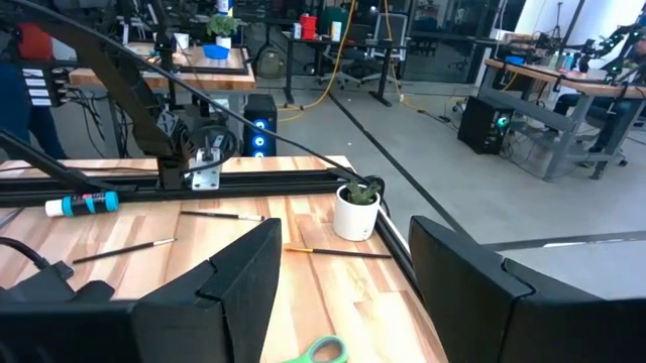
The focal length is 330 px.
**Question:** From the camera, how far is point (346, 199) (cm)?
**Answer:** About 58.5 centimeters.

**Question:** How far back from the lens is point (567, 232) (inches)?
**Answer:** That's 86.9 inches.

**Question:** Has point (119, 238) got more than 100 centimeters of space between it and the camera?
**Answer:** no

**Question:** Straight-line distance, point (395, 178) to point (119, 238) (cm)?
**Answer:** It's about 231.0 centimeters.

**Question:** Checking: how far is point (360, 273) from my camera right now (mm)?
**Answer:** Its depth is about 507 millimeters.

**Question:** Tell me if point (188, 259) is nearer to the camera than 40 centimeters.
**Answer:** no

